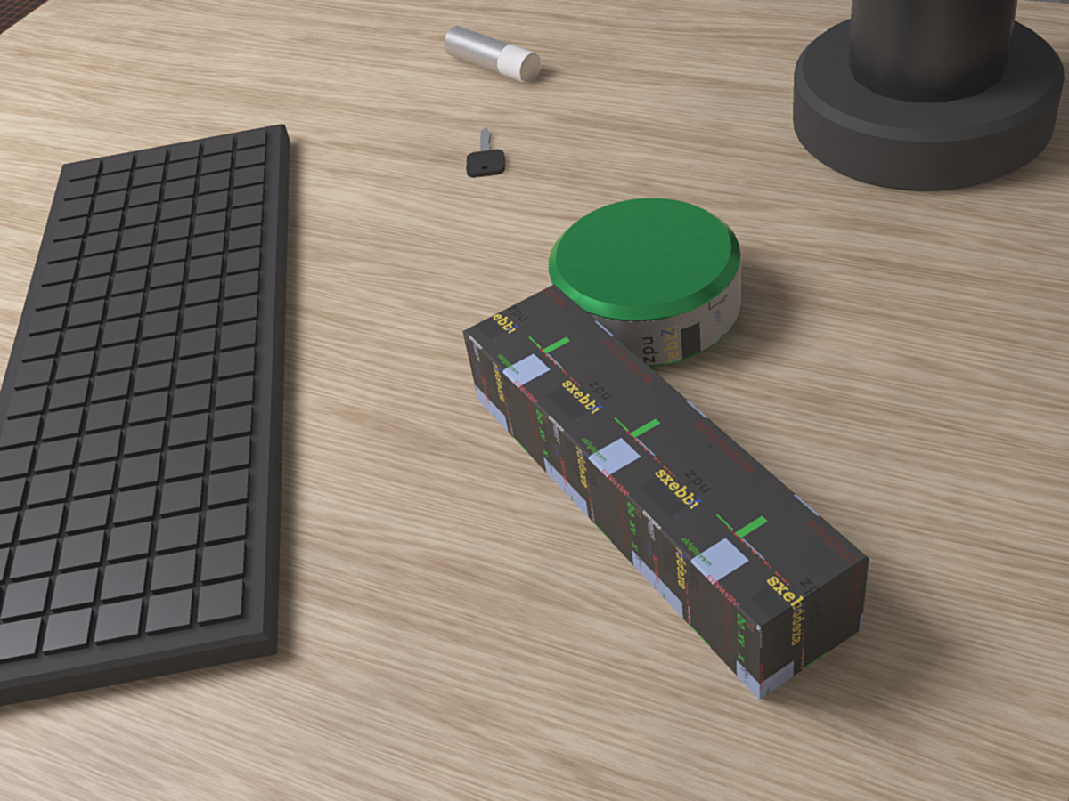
Is the can at (653, 275) more than 200 mm from where the picture was taken? (yes/no) Yes
Guess how far the battery at (493, 54) is from the lens. Report lengths in millimetres. Number only. 709
What depth does the camera see point (201, 206) at in millimetres? Number only. 629
What's the distance from my viewpoint to point (73, 529) in millimetres? Number only. 475
Need to know the nearer one: the box at (671, 490) or the keyboard at (147, 420). box
Which is at less depth: point (607, 503) or point (397, 179)? point (607, 503)
